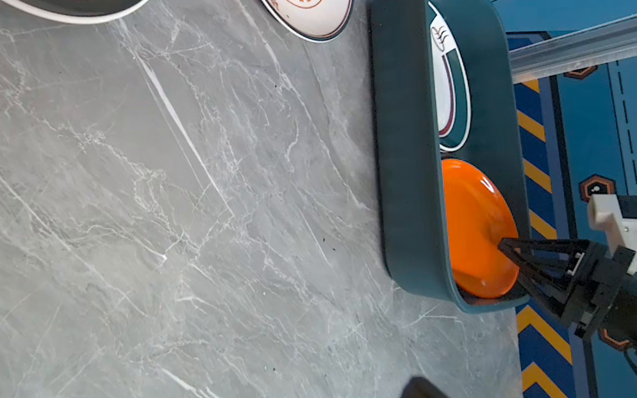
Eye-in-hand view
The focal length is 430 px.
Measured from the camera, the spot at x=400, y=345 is 51.7 cm away.
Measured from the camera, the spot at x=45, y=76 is 21.6 cm away.
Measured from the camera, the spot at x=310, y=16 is 42.1 cm away.
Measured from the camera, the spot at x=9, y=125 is 19.8 cm away.
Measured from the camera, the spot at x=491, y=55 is 66.6 cm away.
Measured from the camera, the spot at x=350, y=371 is 44.1 cm away.
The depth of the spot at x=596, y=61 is 83.4 cm.
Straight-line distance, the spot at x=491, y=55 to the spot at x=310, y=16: 33.9 cm.
